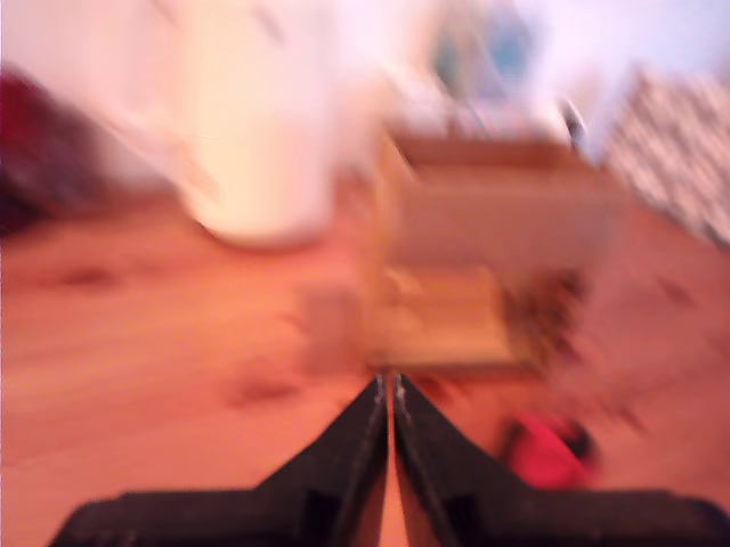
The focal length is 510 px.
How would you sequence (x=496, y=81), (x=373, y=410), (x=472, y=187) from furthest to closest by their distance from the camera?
(x=496, y=81) → (x=472, y=187) → (x=373, y=410)

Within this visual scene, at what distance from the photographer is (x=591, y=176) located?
0.378 m

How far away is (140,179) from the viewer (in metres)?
0.654

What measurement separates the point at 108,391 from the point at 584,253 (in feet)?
1.154

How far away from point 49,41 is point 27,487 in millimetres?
453

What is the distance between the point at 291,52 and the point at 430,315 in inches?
10.54

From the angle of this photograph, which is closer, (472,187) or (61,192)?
(472,187)

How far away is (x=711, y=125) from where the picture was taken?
26.98 inches

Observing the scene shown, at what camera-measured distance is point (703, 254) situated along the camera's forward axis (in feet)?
2.031

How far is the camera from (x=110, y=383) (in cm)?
37.3

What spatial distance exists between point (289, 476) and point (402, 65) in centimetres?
66.9

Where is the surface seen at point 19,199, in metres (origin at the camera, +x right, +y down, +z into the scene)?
(-0.371, -0.083, 0.551)

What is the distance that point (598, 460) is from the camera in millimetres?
350

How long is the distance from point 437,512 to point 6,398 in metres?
0.383

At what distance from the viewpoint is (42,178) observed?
565 mm

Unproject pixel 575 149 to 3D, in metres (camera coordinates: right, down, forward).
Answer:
(0.161, -0.100, 0.401)

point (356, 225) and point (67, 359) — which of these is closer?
point (67, 359)

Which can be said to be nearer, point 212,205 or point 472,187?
point 472,187

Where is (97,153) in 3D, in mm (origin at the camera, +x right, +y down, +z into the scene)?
(-326, -150, 623)

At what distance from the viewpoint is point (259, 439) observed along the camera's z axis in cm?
34.4

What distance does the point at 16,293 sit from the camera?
44.8cm

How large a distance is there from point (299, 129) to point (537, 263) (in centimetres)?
27.4

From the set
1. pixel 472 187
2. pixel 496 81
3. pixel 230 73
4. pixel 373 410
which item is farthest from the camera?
pixel 496 81
